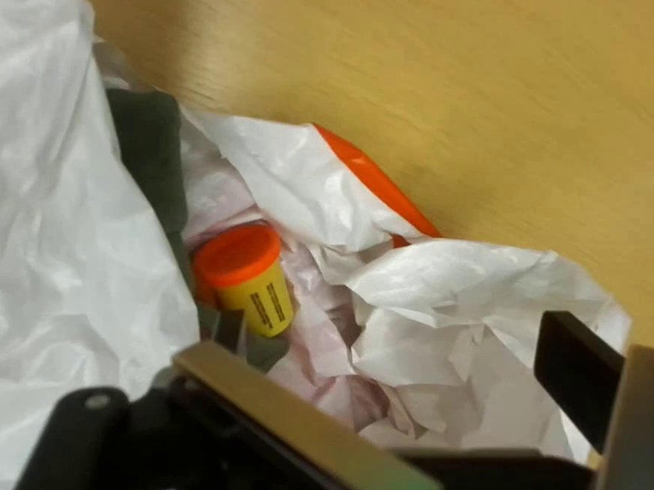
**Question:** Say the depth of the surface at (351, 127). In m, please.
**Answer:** Its depth is about 0.345m.

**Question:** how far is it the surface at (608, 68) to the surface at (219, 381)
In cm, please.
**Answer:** The distance is about 42.4cm.

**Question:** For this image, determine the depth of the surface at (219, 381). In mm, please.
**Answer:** I'd say 104mm.

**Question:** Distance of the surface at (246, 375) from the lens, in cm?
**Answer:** I'd estimate 10.7cm.

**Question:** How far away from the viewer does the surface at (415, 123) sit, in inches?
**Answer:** About 14.3in from the camera.

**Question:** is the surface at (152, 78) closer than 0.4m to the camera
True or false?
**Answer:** true

